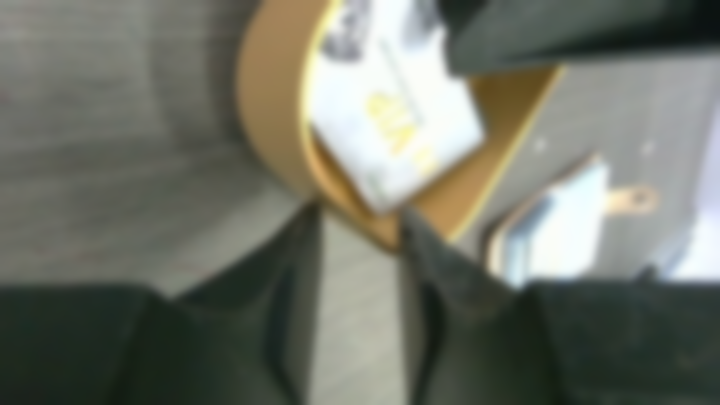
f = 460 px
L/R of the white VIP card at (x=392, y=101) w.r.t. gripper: Right
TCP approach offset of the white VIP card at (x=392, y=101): 34 mm
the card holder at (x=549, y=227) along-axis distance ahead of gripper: 71 mm
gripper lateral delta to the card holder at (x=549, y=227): 123 mm right
